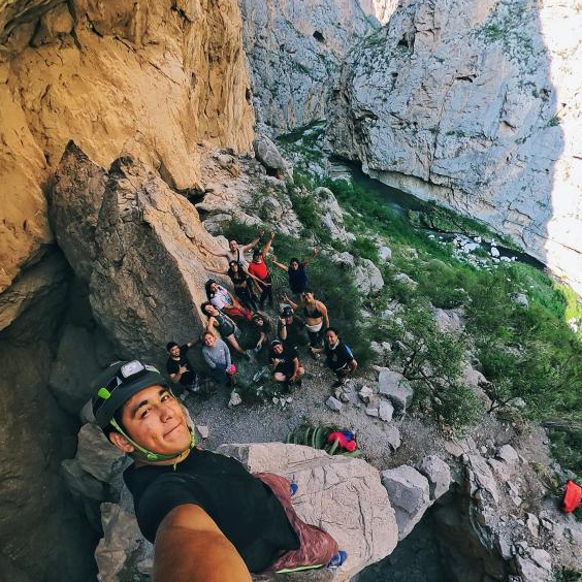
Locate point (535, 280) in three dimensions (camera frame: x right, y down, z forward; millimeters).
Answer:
(11495, -535, 17047)

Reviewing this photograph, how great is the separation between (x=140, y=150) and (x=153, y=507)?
246 inches

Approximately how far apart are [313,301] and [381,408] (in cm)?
188

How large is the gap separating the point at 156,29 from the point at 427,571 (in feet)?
36.5

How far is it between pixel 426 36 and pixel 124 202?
24.0 m

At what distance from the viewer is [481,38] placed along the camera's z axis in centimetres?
1994

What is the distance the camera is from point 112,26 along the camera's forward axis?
262 inches

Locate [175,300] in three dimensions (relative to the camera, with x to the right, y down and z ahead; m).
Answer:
(-1.62, 0.12, 5.49)

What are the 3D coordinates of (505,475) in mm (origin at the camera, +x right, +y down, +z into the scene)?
(3049, 2597, 5349)

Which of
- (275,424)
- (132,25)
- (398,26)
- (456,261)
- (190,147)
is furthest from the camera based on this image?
(398,26)

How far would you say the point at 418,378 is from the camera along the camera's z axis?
6.06 m

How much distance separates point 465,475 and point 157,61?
30.8ft

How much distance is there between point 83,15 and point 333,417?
7.40 metres

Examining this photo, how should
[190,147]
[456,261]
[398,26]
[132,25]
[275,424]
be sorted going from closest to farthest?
[275,424]
[132,25]
[190,147]
[456,261]
[398,26]

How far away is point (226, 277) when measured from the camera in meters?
6.76

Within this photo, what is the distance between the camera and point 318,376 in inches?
241

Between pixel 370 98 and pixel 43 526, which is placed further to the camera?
pixel 370 98

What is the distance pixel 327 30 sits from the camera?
150 ft

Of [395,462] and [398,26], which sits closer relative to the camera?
[395,462]

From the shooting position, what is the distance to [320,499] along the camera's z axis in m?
3.89

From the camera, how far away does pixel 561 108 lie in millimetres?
18548

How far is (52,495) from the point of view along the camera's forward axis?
5.54m
